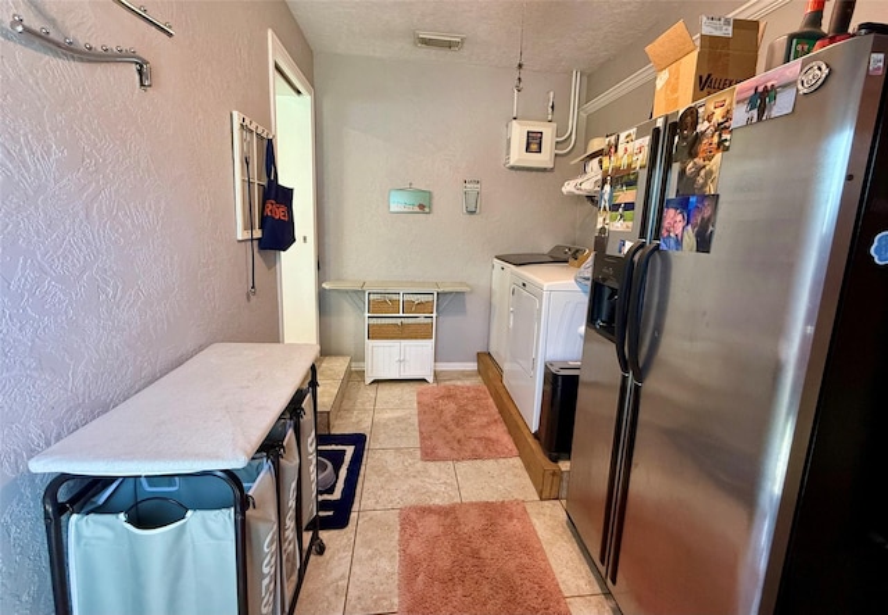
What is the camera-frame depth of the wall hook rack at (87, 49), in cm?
98.4
